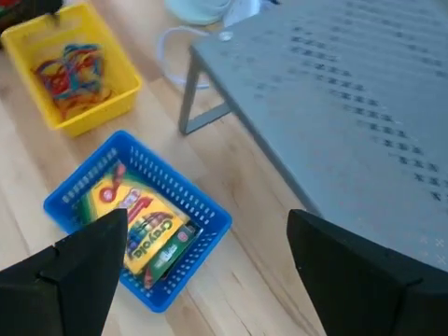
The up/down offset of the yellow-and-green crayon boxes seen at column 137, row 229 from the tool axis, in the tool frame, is 111 mm down.
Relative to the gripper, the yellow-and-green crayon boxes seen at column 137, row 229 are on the left.
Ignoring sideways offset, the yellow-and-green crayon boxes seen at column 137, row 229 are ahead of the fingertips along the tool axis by 174 mm.
